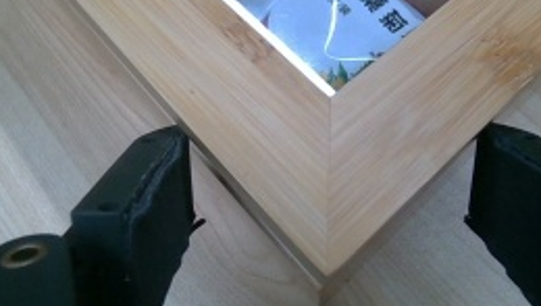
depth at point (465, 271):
16.4 centimeters
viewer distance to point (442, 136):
7.9 centimeters
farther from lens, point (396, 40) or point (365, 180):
point (396, 40)
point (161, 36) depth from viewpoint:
8.9 centimeters
